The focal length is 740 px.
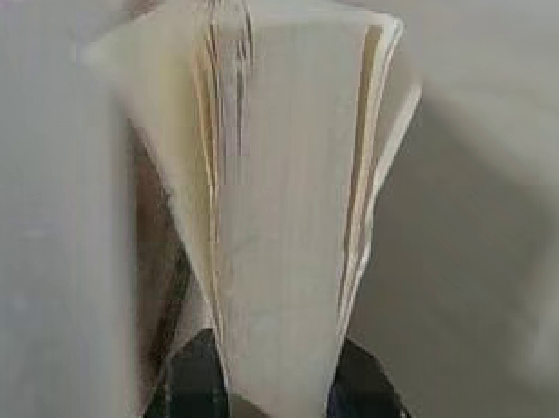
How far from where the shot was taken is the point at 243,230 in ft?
0.28

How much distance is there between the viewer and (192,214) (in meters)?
0.09

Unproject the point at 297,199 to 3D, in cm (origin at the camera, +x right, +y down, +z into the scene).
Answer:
(0.2, -0.1, 8.5)

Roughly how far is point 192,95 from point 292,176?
0.02 m

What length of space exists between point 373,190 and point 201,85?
24 mm

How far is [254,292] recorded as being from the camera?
0.274ft

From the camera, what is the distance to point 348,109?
86mm

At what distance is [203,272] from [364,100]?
0.091ft

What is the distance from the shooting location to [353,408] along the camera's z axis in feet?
0.27

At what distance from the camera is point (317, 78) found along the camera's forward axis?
0.284 ft

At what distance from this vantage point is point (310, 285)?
0.274 ft

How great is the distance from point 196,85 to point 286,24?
13mm

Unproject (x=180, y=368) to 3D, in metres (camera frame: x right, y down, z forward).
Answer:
(-0.012, 0.019, 0.088)

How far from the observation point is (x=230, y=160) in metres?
0.09

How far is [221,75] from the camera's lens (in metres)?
0.09

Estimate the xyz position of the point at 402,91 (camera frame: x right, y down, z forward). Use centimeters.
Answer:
(1.4, -1.3, 8.9)

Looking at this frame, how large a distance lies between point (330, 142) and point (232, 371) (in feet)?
0.09
